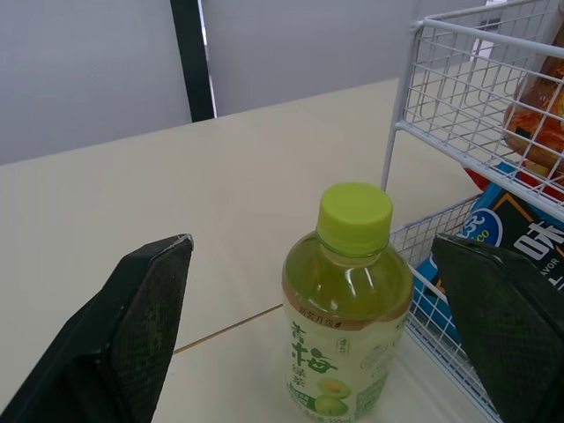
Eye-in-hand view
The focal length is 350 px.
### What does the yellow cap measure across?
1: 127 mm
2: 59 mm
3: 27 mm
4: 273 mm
3: 27 mm

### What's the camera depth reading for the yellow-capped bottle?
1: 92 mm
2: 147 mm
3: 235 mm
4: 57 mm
2: 147 mm

